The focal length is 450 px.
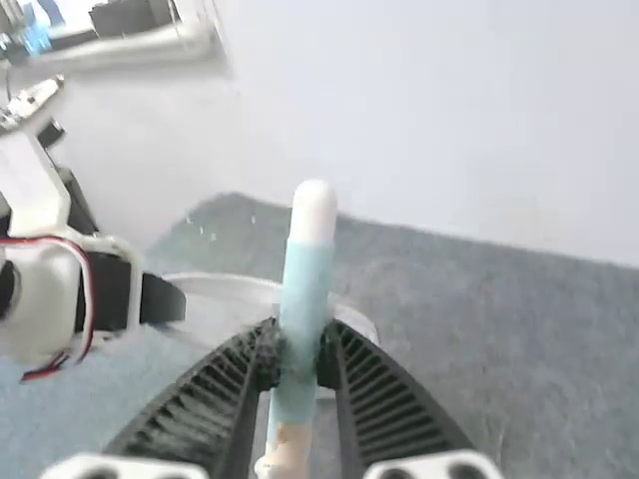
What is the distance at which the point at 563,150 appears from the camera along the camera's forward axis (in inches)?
17.96

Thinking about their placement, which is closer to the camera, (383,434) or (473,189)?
(383,434)

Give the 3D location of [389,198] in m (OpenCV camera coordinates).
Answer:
(0.084, -0.058, 0.622)

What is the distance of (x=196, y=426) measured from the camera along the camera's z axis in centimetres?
8.7

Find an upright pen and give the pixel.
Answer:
(307,261)

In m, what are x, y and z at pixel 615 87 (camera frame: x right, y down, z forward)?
(0.254, -0.135, 0.399)

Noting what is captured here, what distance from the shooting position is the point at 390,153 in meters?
0.578

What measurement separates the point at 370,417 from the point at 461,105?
45.7cm

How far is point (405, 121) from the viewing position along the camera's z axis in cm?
53.8

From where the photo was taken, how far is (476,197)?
21.46 inches

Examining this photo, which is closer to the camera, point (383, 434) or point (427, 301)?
point (383, 434)

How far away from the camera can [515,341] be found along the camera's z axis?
406 mm

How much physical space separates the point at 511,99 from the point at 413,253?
195mm

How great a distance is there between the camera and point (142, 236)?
112.5 centimetres

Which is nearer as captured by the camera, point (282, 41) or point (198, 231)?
point (282, 41)

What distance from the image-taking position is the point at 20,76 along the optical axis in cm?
95.6

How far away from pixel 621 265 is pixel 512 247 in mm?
103

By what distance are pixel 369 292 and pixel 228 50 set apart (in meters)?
0.386
